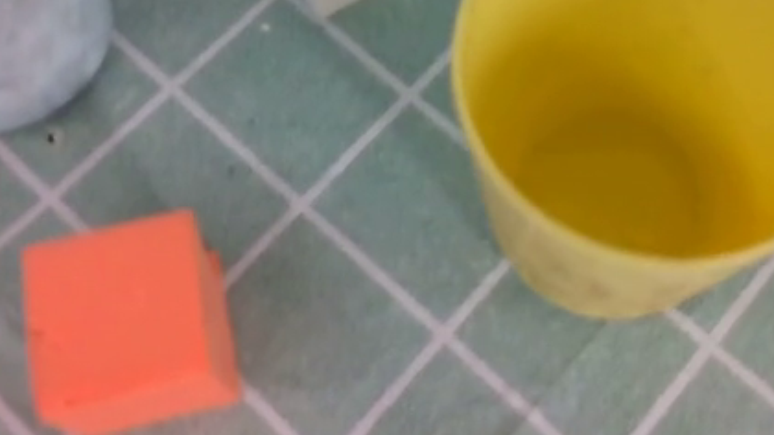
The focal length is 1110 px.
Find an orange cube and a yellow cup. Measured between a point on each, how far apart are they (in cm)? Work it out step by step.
Orange cube: pixel (126, 299), depth ≈ 25.4 cm
Yellow cup: pixel (673, 141), depth ≈ 30.8 cm
Difference across the image ≈ 14.0 cm
Depth difference = 30.8 - 25.4 = 5.4 cm
Straight-line distance = √(difference across the image² + depth difference²) = √(14.0² + 5.4²) = 15.0 cm
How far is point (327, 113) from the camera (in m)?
0.313
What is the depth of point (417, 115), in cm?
31.4
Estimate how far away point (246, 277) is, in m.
0.291
